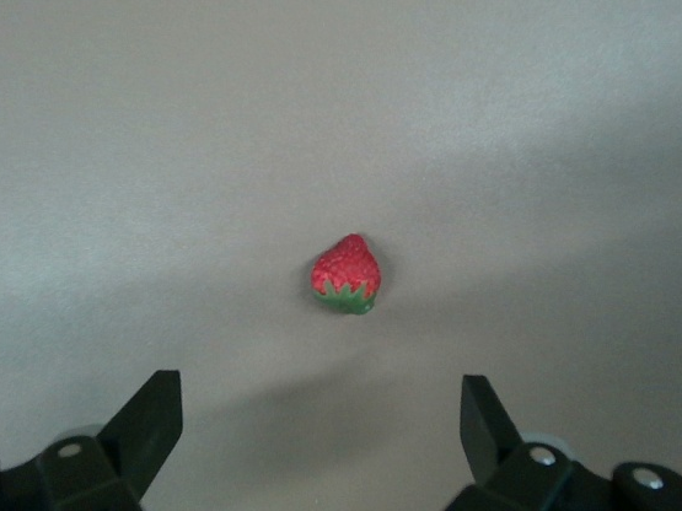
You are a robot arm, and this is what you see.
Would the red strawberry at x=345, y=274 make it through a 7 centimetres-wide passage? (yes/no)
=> yes
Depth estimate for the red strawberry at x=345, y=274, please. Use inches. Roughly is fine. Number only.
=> 8
